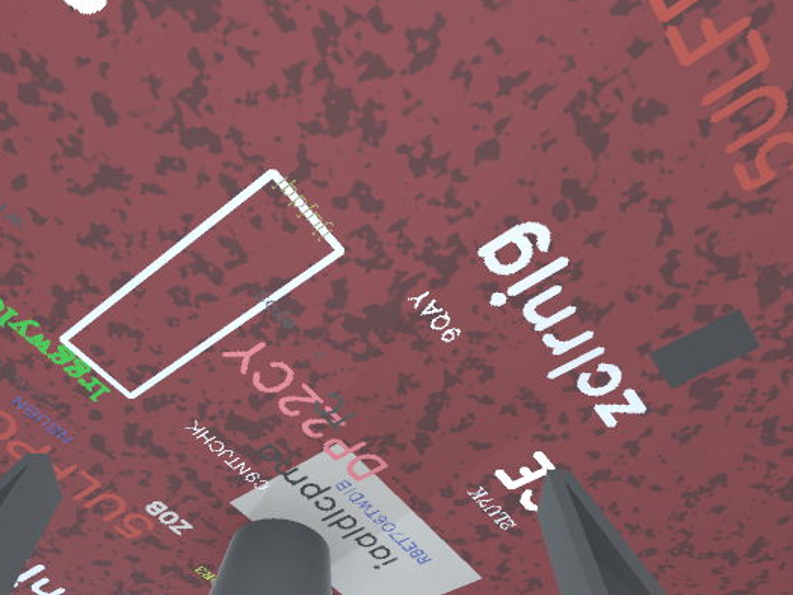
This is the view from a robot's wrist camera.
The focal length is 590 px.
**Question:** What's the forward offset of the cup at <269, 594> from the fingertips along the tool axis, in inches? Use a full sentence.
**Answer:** Projected onto the approach axis, the distance from the fingertips to the cup at <269, 594> comes to 3.6 in.

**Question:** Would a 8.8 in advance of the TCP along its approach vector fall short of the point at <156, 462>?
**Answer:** No

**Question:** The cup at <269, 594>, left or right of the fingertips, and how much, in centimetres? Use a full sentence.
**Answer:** The lateral move that lines the hand up with the cup at <269, 594> is 2.9 cm left.

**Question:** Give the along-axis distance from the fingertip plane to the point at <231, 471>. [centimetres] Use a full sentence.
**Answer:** The approach depth from the fingertips to the point at <231, 471> is about 13.6 cm.

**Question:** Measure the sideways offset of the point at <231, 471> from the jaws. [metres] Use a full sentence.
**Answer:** Measured left/right from the fingertips, the point at <231, 471> sits 0.052 m left.

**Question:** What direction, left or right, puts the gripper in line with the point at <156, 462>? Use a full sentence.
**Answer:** To bring the tool in line with the point at <156, 462>, nudge it left.

